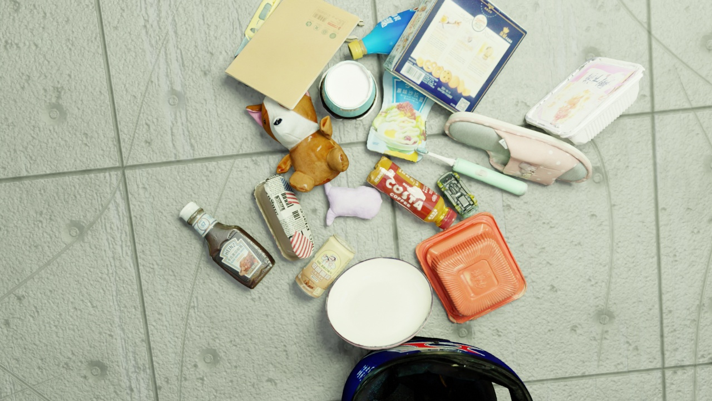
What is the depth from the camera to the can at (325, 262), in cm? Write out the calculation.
Edges: (345, 243), (303, 290)
Real span across the line of sight ≈ 11.9 cm
Span in pixels = √((345 - 303)² + (290 - 243)²) = 63 px
Focal length ≈ 510 px
Depth = focal length × real span / span in pixels = 510 × 11.9 / 63 = 96.3 cm
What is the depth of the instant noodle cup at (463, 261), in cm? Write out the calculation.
Edges: (450, 227), (492, 310)
Real span across the line of sight ≈ 17.3 cm
Span in pixels = √((492 - 450)² + (310 - 227)²) = 93 px
Depth = focal length × real span / span in pixels = 510 × 17.3 / 93 = 94.9 cm
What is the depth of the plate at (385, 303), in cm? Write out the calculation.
Edges: (325, 303), (432, 303)
Real span across the line of sight ≈ 19.1 cm
Span in pixels = 432 - 325 = 107 px
Depth = focal length × real span / span in pixels = 510 × 19.1 / 107 = 91.0 cm
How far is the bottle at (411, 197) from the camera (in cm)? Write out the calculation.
Edges: (373, 167), (451, 224)
Real span across the line of sight ≈ 17.7 cm
Span in pixels = √((451 - 373)² + (224 - 167)²) = 97 px
Depth = focal length × real span / span in pixels = 510 × 17.7 / 97 = 93.1 cm
